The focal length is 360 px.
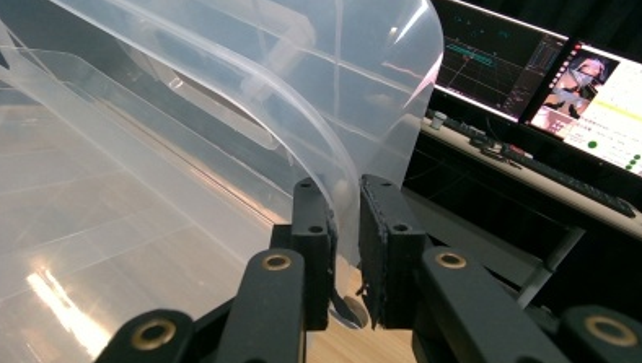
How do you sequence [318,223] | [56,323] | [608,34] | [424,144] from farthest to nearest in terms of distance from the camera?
[608,34]
[424,144]
[56,323]
[318,223]

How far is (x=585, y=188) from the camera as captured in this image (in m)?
1.24

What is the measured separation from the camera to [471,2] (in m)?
1.46

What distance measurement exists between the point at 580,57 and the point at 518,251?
801 mm

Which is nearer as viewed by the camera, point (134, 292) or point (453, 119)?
point (134, 292)

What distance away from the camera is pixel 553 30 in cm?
135.8

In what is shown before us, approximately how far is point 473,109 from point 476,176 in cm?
62.7

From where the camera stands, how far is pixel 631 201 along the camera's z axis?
1.38m

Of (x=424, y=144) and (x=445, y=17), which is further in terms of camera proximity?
(x=445, y=17)

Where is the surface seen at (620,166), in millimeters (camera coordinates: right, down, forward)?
(1116, -55, 1336)

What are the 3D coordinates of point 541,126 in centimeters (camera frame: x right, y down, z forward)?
(88.0, -22.1, 142.2)

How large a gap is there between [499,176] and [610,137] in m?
0.68

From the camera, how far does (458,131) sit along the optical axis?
1.37 meters

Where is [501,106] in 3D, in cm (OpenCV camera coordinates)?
(74.4, -31.0, 147.3)

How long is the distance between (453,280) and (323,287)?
0.03 metres

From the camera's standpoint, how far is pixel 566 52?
1345 millimetres

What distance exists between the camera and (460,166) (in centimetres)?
103.2

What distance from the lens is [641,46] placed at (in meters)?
1.26

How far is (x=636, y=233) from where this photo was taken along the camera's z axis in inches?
37.34

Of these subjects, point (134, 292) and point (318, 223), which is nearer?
point (318, 223)

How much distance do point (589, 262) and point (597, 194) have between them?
28.62 inches

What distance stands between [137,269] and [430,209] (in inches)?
61.36

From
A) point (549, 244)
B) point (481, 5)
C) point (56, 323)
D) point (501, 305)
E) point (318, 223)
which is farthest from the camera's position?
point (549, 244)
